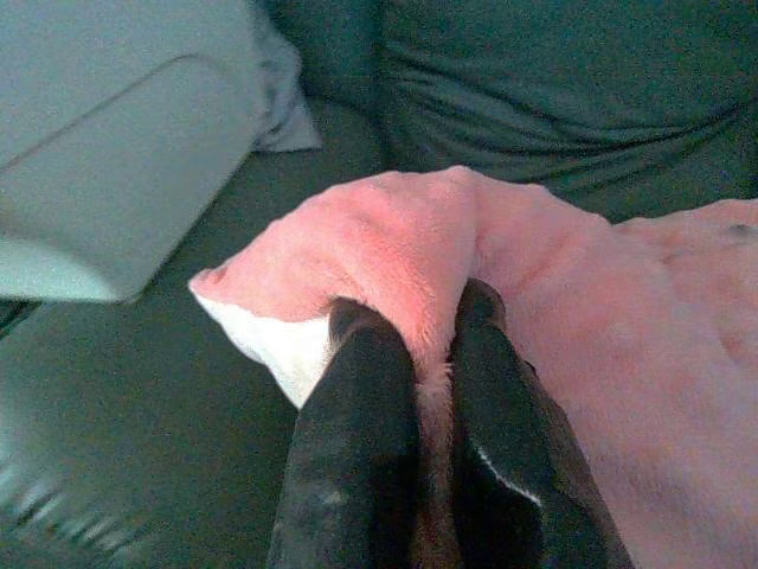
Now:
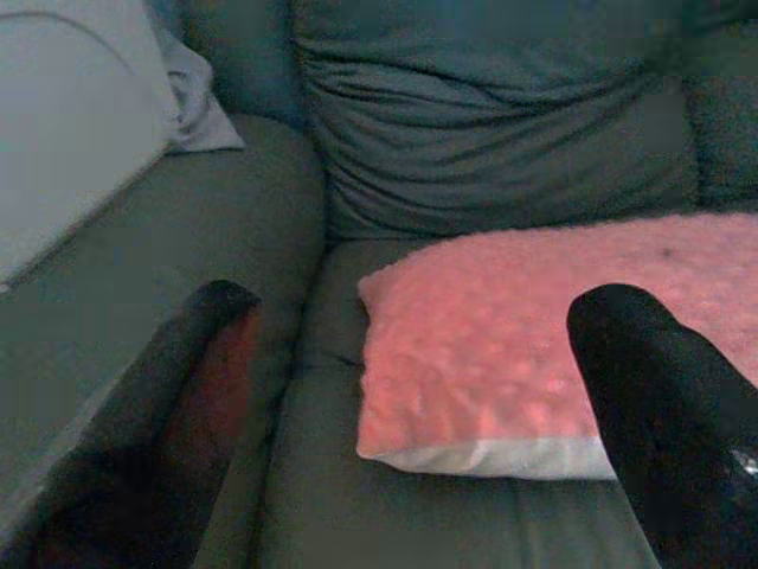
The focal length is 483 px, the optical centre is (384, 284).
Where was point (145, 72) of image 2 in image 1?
[246, 81]
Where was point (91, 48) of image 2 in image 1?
[209, 74]
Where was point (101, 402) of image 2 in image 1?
on the gripper
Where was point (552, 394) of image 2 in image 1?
hidden
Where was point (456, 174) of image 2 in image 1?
hidden
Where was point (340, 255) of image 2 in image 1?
hidden
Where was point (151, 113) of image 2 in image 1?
[246, 118]
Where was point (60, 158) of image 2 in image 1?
[181, 183]
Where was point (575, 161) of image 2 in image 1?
[621, 201]
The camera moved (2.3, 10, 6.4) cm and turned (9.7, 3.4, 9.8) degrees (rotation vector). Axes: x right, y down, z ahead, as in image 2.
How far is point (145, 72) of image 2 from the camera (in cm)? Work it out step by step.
Match in image 1: (246, 81)
Lens distortion: small
Without the rotation = (246, 81) rotated by (-9.7, -3.4, -9.8) degrees = (197, 196)
Parallax in y = 196 - 72 = 124 px
Pixels from centre = 196 - 284 = -88 px
Depth = (focal length * move down - pixels from centre * move ahead) / parallax = (483 * 10 - (-88) * 6.4) / 124 = (4830 - (-563.2)) / 124 = 5393.2 / 124 = 43.5 cm
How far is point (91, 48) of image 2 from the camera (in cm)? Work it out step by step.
Match in image 1: (209, 74)
Lens distortion: small
Without the rotation = (209, 74) rotated by (-9.7, -3.4, -9.8) degrees = (160, 195)
Parallax in y = 195 - 48 = 147 px
Pixels from centre = 195 - 284 = -89 px
Depth = (focal length * move down - pixels from centre * move ahead) / parallax = (483 * 10 - (-89) * 6.4) / 147 = (4830 - (-569.6)) / 147 = 5399.6 / 147 = 36.7 cm
